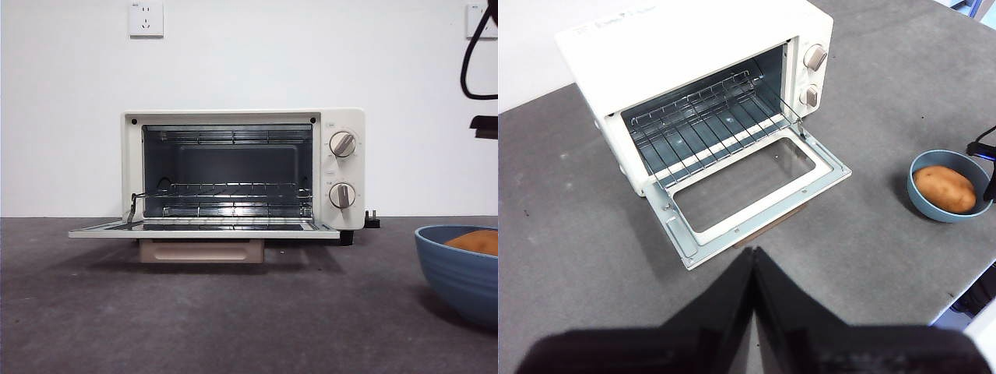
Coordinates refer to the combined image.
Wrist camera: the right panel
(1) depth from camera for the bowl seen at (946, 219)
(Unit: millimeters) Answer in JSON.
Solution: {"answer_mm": 517}
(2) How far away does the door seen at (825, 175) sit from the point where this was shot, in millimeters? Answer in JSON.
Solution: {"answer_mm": 555}
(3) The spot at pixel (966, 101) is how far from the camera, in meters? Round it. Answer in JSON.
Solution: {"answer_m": 0.70}
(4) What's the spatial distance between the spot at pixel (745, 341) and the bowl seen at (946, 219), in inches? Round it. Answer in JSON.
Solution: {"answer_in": 20}
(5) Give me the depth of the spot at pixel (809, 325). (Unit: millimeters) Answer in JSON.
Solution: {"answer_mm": 77}
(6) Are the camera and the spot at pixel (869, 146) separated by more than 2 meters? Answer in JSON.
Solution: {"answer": false}
